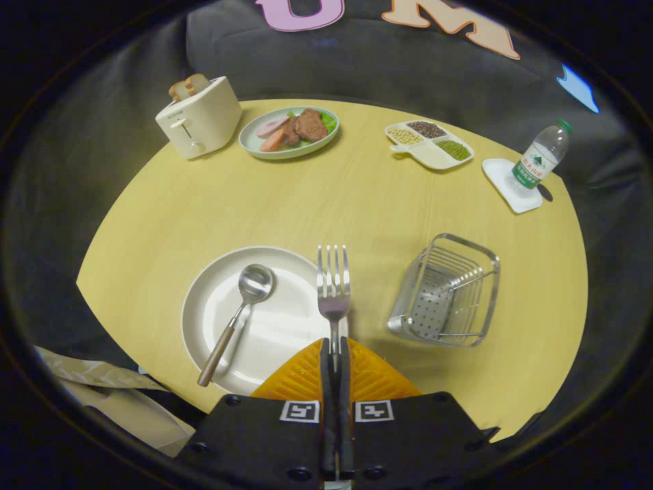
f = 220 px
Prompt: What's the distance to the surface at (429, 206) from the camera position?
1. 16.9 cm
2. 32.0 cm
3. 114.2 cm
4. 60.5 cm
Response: 2

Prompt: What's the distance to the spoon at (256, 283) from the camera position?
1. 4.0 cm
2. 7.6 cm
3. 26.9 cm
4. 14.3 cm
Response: 3

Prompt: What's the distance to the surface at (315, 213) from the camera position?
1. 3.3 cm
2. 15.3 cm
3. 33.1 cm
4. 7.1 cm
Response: 3

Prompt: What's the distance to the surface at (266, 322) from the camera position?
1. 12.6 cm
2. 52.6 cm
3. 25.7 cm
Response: 3

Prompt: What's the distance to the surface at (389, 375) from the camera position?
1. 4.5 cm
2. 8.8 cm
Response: 2

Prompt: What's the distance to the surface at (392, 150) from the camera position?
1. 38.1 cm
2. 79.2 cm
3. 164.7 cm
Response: 1

